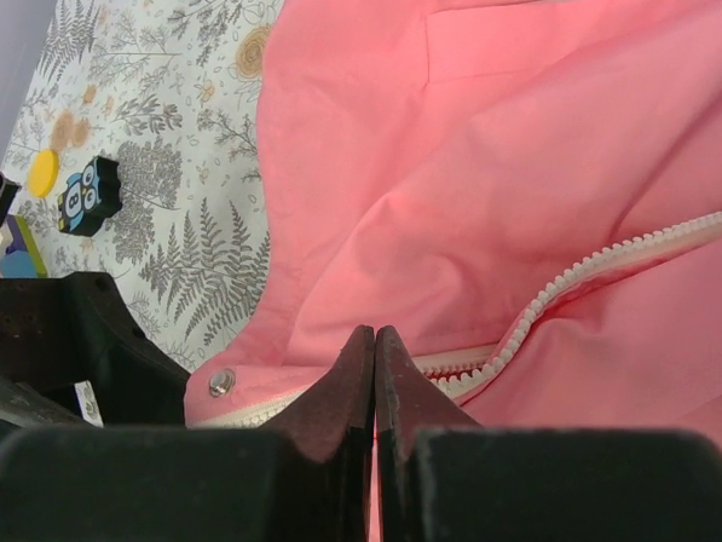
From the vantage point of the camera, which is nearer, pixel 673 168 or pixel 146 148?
pixel 673 168

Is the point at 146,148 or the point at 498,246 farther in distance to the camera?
the point at 146,148

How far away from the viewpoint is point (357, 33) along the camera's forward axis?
0.835 feet

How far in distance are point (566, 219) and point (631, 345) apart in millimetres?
54

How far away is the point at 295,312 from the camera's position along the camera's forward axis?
0.739 feet

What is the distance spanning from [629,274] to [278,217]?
6.04 inches

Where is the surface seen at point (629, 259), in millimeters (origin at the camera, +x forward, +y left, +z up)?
(198, -104, 4)

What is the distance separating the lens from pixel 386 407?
0.293 ft

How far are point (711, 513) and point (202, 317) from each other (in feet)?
1.162

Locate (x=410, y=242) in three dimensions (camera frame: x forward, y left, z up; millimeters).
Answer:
(212, -20, 12)

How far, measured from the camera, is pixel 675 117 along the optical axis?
191 millimetres

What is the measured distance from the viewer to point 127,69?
47.3 centimetres

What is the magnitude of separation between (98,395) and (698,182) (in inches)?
10.17

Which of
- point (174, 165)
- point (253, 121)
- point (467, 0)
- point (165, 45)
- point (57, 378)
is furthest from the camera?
point (165, 45)

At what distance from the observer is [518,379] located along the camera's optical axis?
210mm

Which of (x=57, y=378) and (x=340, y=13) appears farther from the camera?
(x=340, y=13)

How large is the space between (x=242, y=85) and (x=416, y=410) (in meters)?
0.340

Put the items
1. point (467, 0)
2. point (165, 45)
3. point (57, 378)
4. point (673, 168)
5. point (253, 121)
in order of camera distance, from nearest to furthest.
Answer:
point (673, 168) < point (57, 378) < point (467, 0) < point (253, 121) < point (165, 45)

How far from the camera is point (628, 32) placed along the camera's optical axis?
0.716 ft

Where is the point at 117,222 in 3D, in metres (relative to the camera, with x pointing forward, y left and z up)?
(0.442, 0.203, 0.041)

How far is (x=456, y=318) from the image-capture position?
210mm

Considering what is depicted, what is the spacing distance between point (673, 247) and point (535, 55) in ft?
0.362

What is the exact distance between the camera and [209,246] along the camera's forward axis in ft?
1.203
